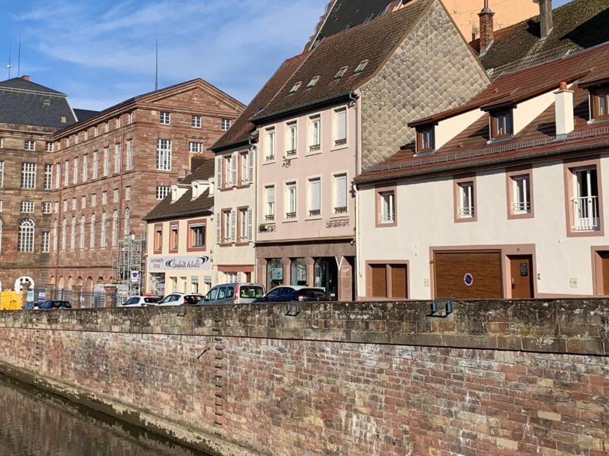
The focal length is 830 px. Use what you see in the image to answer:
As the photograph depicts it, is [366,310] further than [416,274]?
No

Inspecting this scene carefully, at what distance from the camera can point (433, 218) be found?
94.6 feet

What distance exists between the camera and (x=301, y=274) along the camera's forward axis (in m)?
36.5

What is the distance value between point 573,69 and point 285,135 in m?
13.5

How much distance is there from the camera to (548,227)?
24.6 m

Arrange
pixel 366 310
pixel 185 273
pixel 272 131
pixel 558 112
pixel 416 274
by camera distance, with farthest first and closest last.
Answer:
pixel 185 273
pixel 272 131
pixel 416 274
pixel 558 112
pixel 366 310

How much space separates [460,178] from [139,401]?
46.1 feet

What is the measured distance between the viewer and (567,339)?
14.6 meters

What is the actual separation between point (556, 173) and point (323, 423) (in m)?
10.1

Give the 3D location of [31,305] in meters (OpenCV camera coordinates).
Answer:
(-20.57, 5.82, 62.52)

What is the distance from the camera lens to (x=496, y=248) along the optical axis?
85.7 ft

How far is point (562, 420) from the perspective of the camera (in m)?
14.7

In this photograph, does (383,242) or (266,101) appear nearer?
(383,242)

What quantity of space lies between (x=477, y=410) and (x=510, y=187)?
36.0 ft

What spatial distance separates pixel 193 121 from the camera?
68.9 meters

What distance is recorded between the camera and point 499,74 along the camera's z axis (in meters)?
38.4

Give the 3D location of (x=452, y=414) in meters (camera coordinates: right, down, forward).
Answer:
(3.00, 3.76, 17.08)

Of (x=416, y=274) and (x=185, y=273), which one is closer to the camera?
(x=416, y=274)

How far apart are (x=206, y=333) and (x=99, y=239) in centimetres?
4814

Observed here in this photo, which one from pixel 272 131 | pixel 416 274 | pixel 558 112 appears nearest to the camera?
pixel 558 112

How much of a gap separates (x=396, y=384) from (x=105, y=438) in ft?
49.0

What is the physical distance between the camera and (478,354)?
16557 mm

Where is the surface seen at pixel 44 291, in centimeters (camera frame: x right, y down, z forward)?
(-2449, 596, 7808)
